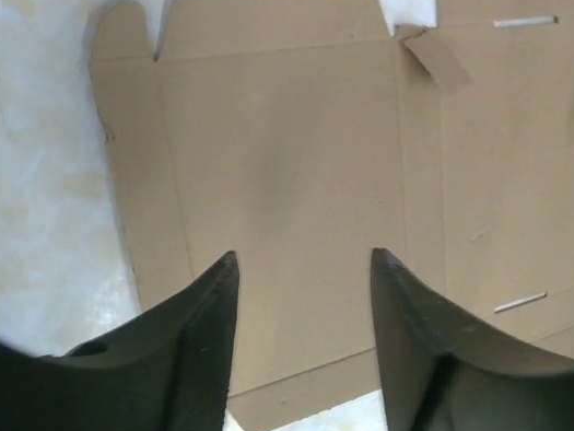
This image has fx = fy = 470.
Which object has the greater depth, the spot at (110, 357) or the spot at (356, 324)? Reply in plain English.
I think the spot at (356, 324).
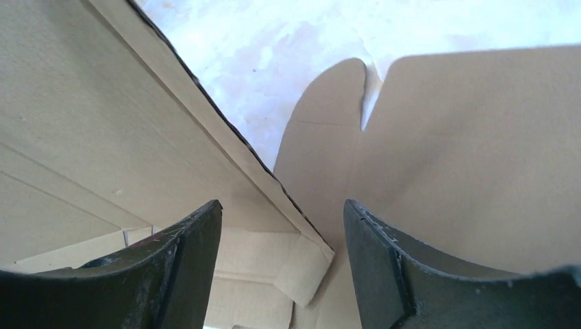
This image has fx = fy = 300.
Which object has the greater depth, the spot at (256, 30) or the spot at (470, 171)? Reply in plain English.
I think the spot at (256, 30).
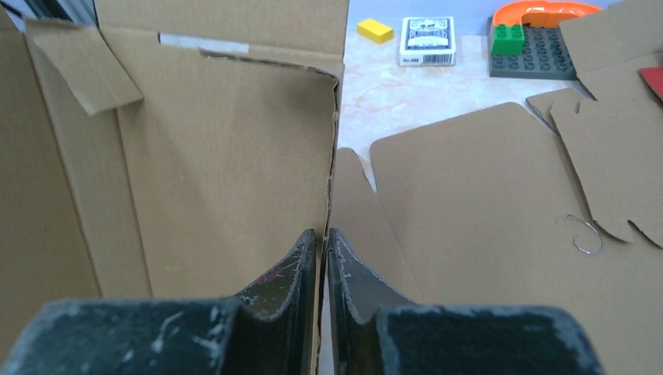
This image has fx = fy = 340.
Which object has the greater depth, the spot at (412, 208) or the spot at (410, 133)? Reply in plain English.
I think the spot at (410, 133).
